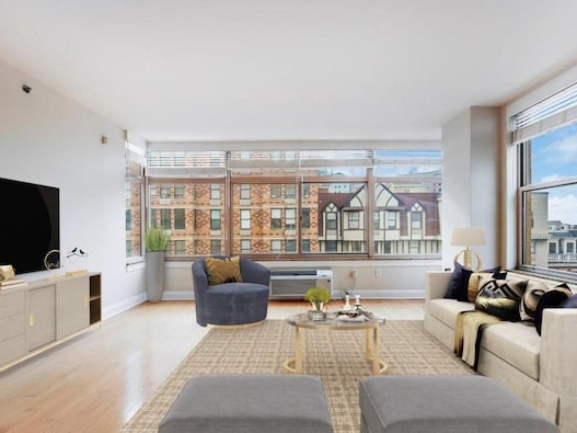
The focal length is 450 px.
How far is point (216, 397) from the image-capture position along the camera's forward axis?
6.23 feet

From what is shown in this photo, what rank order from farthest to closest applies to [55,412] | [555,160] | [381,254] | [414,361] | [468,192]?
[381,254]
[468,192]
[555,160]
[414,361]
[55,412]

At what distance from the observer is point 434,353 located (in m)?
4.13

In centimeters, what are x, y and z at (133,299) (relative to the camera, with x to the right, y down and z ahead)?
(-240, 129, 697)

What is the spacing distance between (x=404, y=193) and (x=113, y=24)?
562cm

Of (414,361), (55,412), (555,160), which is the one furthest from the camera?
(555,160)

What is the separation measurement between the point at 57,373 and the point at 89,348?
0.79 m

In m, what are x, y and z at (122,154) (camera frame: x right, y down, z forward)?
(-2.46, -0.93, 6.67)

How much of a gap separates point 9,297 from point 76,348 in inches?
45.1

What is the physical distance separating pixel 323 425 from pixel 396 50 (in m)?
3.14

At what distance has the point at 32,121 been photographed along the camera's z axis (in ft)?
14.9

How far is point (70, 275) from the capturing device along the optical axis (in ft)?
15.2

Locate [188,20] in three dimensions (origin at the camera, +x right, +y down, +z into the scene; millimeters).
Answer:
(-716, -1412, 3231)

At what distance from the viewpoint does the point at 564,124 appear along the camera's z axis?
4.35m

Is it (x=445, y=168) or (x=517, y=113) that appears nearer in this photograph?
(x=517, y=113)

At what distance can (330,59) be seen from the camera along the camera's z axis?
399 cm

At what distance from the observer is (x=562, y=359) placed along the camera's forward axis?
249 cm

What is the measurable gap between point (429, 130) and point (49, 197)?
209 inches

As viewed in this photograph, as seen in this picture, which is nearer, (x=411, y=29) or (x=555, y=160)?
(x=411, y=29)

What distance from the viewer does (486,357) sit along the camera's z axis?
3.43 m

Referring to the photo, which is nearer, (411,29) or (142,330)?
(411,29)

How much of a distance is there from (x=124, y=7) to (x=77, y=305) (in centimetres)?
303

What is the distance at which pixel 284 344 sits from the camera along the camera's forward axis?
14.8ft
